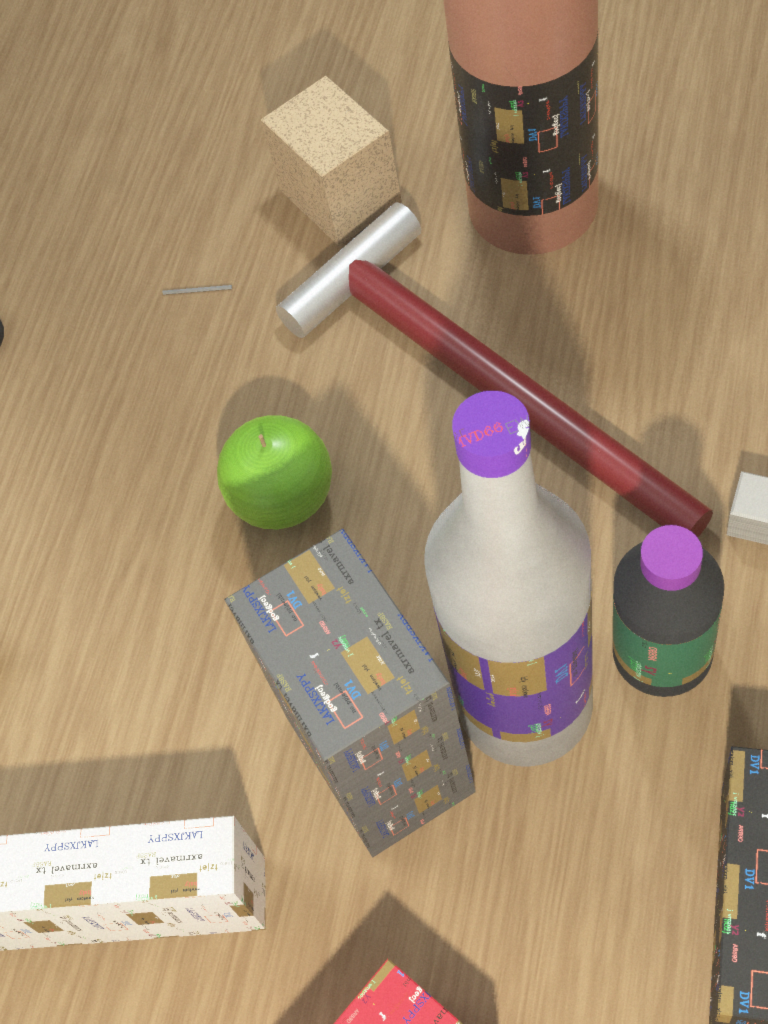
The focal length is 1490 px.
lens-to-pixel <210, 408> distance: 964 millimeters
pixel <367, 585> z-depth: 706 millimeters
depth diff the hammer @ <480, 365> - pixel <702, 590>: 174 millimeters
